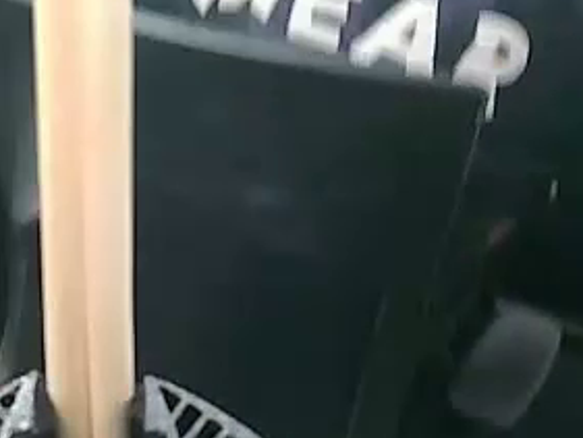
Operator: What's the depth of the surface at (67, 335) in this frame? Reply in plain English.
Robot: It's about 12.2 cm away.
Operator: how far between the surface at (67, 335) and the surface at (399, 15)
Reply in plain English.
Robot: They're about 61.8 cm apart.
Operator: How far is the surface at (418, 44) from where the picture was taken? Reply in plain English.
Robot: The depth is 70.7 cm.
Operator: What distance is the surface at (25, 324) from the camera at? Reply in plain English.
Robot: Its depth is about 84.2 cm.
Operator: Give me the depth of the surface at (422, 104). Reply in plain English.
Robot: It's about 58.1 cm away.
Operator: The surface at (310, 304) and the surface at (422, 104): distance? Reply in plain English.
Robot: Straight line: 16.6 cm.
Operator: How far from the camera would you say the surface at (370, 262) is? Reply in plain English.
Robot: I'd estimate 64.2 cm.
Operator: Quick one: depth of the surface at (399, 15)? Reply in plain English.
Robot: Maybe 70.9 cm.
